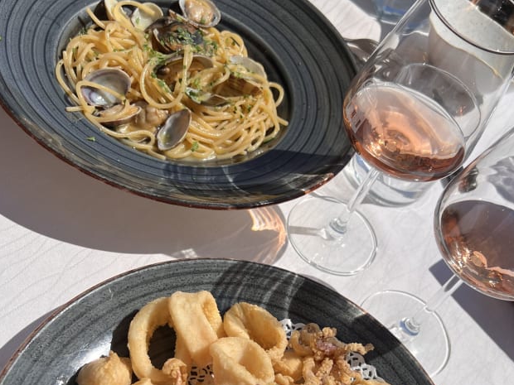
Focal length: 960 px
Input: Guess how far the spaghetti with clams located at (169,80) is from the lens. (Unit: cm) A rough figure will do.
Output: I'd say 70 cm.
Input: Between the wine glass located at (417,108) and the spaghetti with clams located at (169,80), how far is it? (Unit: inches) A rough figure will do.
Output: Just about 8 in.
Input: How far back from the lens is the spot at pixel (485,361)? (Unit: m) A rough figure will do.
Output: That's 0.62 m.
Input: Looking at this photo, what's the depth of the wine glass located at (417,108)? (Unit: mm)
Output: Maybe 582 mm.
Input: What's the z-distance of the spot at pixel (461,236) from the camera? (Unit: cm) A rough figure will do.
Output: I'd estimate 55 cm.
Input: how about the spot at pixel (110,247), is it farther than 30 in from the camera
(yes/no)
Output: No.
